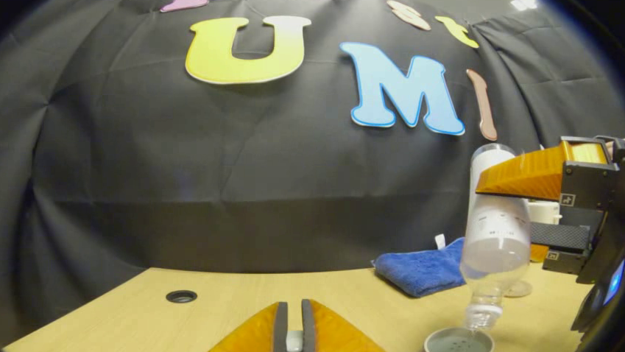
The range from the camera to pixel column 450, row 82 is 66.7 cm.
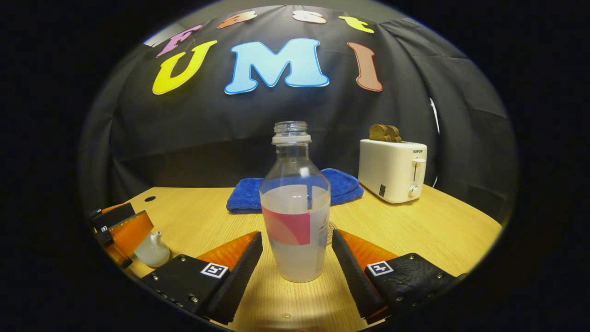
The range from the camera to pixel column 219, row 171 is 46.5 cm.
